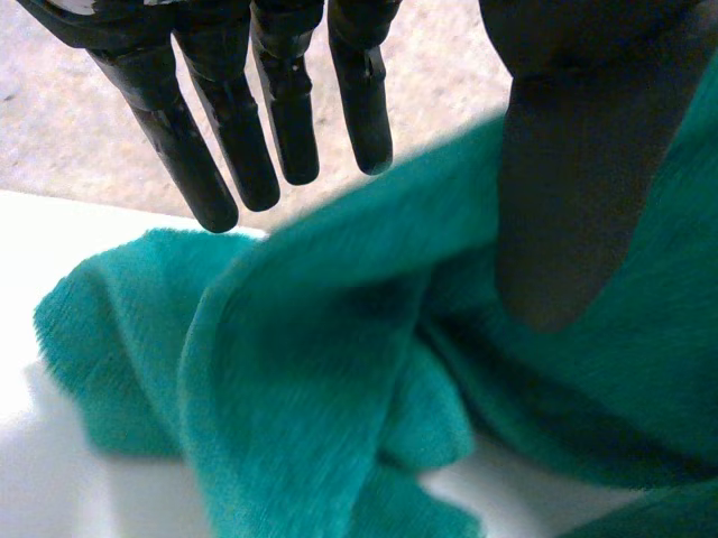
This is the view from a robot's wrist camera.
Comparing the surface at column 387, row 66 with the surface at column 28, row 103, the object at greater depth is the surface at column 387, row 66.
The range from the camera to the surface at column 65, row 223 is 0.430 m.
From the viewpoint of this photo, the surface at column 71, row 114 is 0.487 m away.
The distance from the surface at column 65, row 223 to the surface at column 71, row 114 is 0.143 m.
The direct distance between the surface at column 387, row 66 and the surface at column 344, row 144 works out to 0.124 m.
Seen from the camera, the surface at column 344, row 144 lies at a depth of 0.638 m.
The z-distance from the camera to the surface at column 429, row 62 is 0.651 m.
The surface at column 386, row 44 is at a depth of 0.612 m.
